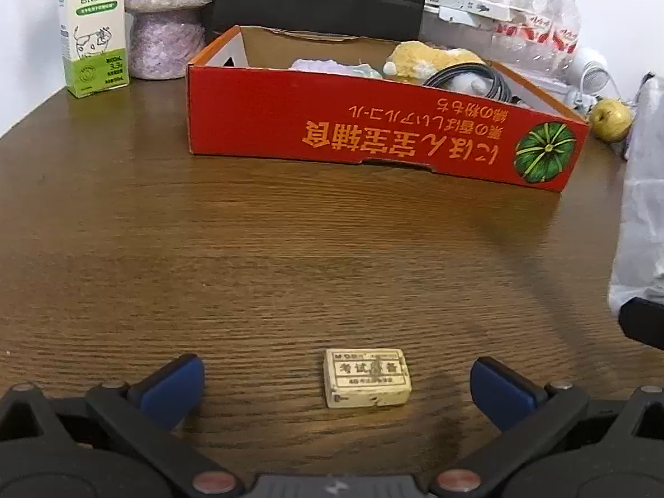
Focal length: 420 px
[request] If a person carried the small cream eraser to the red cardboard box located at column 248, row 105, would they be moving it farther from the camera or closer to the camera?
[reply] Farther.
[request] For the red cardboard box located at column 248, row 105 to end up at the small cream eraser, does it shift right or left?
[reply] Right.
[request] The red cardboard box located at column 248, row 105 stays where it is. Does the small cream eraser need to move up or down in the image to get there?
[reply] Up.
